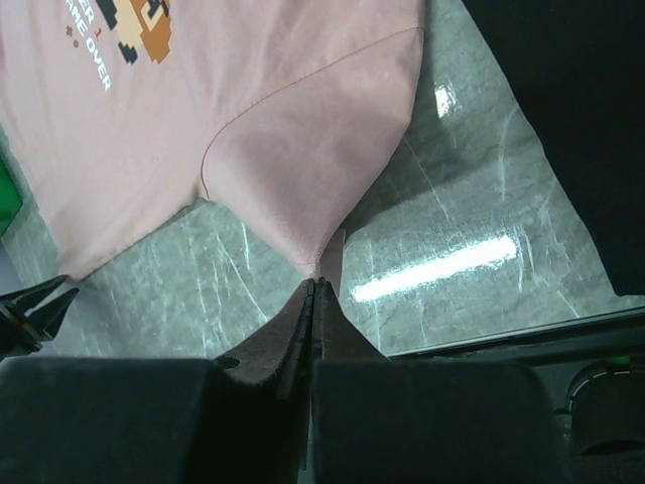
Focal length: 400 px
The camera sees the spot at pixel 457,65 at a depth of 22.0 cm.
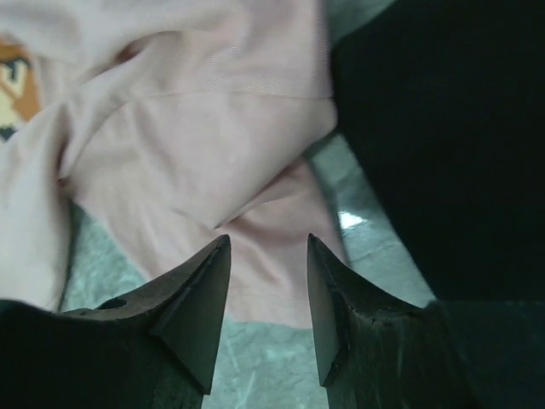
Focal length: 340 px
The camera sees the spot at pixel 161,97 at a depth of 16.3 cm.
